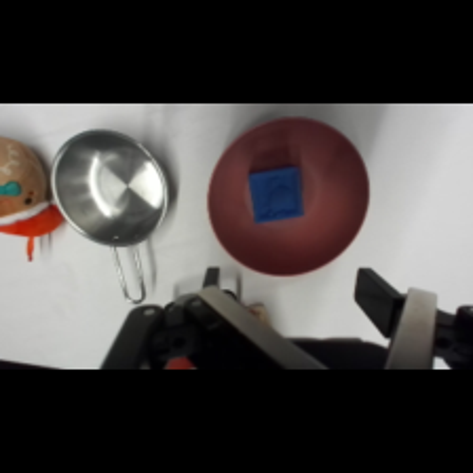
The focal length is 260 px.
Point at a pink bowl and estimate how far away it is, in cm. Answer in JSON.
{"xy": [332, 226], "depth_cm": 31.4}
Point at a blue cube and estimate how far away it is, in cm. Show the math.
Pixel: (275, 195)
Edge pixels: (273, 169), (281, 217)
Apparent size = √((281 - 273)² + (217 - 169)²) = 49 px
Actual size ≈ 5.6 cm
Distance = focal length · actual size / apparent size = 260 · 5.6 / 49 = 29.7 cm
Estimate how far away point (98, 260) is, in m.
0.367
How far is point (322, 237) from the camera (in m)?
0.321
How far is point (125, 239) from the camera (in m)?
0.319
